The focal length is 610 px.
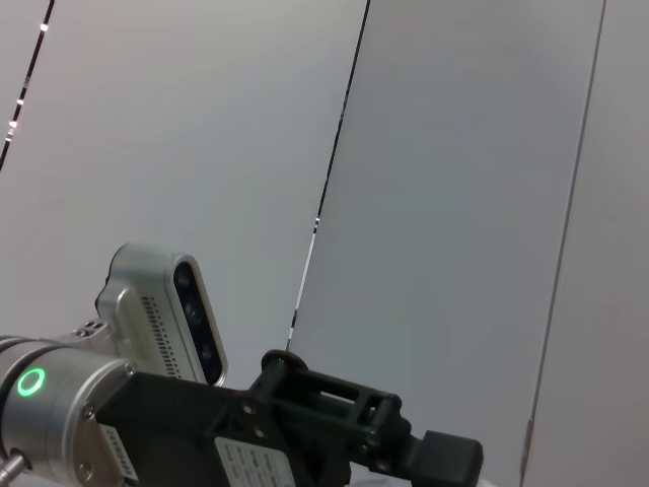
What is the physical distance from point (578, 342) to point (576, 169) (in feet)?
0.53

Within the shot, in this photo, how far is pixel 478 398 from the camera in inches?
23.36

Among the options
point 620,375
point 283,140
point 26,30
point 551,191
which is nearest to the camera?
point 620,375

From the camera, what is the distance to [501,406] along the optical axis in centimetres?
57.0

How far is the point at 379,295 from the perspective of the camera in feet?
2.44

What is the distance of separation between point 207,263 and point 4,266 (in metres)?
0.23

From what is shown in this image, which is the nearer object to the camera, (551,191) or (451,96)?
(551,191)

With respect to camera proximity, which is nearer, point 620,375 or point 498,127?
point 620,375

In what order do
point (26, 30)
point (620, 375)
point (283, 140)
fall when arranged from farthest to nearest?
1. point (283, 140)
2. point (26, 30)
3. point (620, 375)

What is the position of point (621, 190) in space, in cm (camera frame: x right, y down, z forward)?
(25.1, -4.7, 53.7)

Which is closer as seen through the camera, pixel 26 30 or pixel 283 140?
pixel 26 30

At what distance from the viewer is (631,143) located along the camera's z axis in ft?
1.78

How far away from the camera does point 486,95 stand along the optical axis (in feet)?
2.27

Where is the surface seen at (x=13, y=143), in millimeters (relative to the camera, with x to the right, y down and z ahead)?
(-357, -114, 698)

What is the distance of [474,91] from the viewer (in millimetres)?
710

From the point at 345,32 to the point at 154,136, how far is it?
1.074ft

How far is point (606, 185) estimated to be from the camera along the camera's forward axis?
1.800 ft

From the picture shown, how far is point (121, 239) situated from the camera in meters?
0.76

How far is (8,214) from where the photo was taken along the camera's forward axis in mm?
698

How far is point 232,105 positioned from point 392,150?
0.22 metres

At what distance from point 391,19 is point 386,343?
46.7cm

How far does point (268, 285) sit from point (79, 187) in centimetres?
27.2

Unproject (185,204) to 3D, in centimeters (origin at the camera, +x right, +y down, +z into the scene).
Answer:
(-18.9, -5.2, 79.3)
